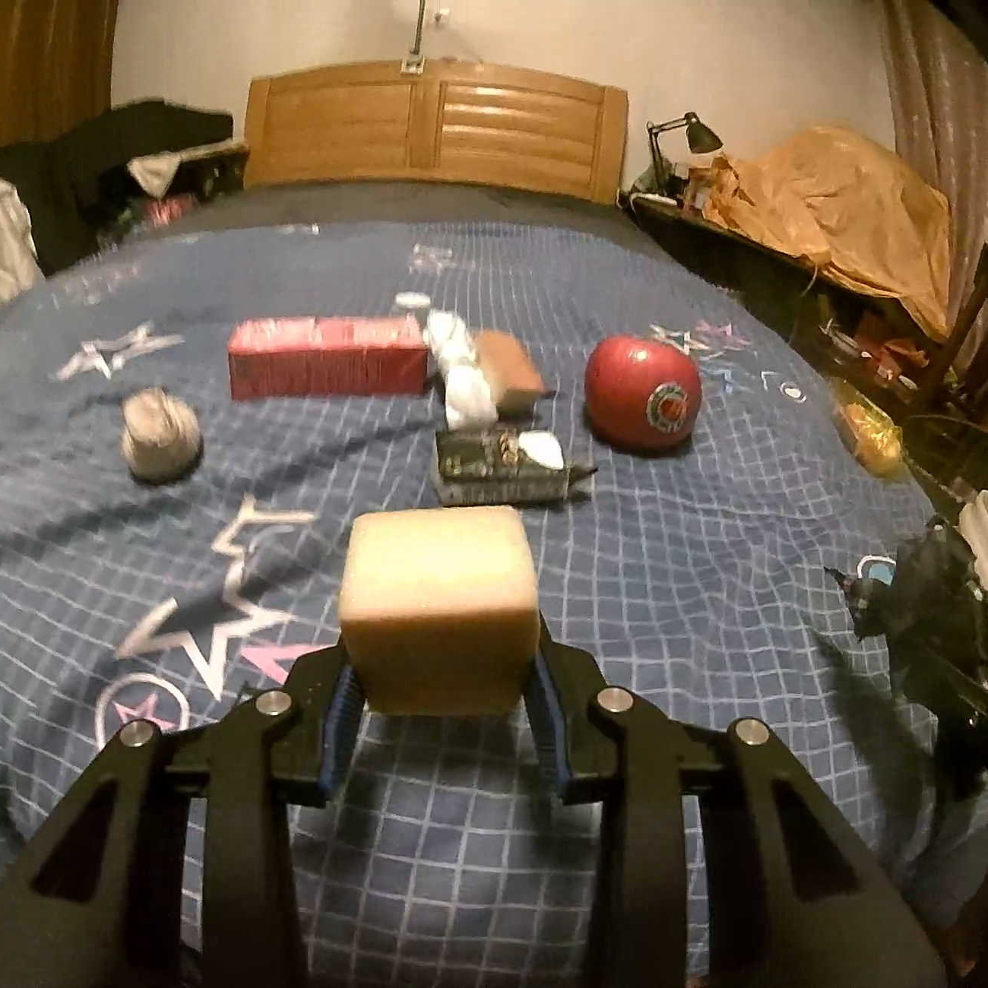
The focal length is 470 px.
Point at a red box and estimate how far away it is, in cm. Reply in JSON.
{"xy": [328, 358], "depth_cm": 28.4}
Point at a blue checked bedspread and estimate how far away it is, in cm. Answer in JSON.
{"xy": [62, 548], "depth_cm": 17.7}
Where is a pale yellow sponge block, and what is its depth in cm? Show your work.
Location: (438, 609)
Opposite edges: (338, 614), (538, 610)
Size in pixels = √((538 − 338)² + (614 − 610)²) = 200 px
Physical size ≈ 4.0 cm
Distance from the camera = focal length × physical size ÷ size in pixels = 470 × 4.0 ÷ 200 = 9.4 cm
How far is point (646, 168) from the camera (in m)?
1.40
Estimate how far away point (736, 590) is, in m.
0.19
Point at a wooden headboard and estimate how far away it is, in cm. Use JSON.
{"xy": [435, 122], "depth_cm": 134.5}
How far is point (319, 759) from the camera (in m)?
0.07
